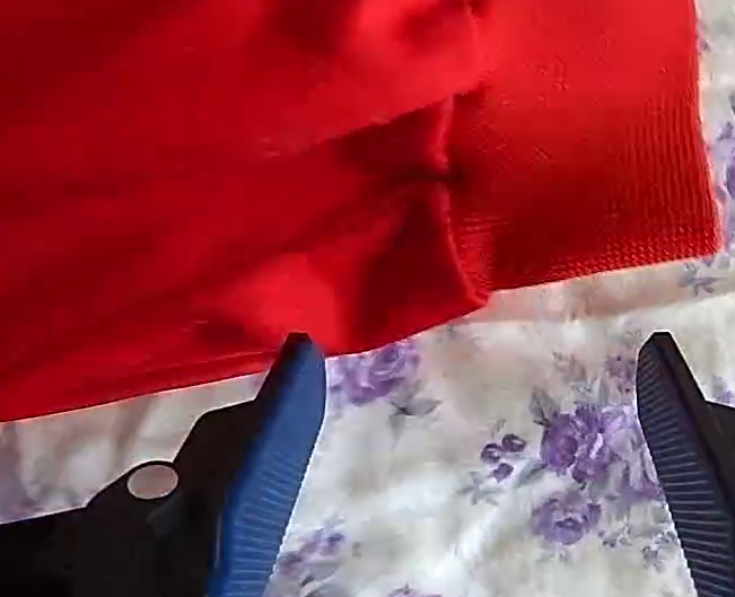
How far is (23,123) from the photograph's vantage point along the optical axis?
137 mm

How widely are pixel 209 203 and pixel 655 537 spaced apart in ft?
0.44

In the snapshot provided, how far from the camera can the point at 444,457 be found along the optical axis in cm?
16.3

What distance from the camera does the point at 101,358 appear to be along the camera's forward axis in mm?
150

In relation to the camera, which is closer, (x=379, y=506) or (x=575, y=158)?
(x=575, y=158)

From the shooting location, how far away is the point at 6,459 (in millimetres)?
166

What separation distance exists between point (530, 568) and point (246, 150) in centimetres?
11.8

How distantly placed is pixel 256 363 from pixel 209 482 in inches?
2.70

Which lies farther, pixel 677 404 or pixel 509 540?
pixel 509 540

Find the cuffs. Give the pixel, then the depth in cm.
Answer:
[579, 106], 12.6 cm

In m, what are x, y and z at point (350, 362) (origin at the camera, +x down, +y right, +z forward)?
(0.015, -0.004, 0.165)

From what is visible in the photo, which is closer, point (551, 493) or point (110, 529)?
point (110, 529)

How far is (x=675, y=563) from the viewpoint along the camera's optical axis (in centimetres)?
16.0

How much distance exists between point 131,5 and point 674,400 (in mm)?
131

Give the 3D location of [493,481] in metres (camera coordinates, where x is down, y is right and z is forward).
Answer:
(0.045, 0.029, 0.162)

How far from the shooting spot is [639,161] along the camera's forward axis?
0.13m

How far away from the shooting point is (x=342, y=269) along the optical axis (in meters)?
0.15

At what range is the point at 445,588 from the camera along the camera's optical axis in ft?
0.53
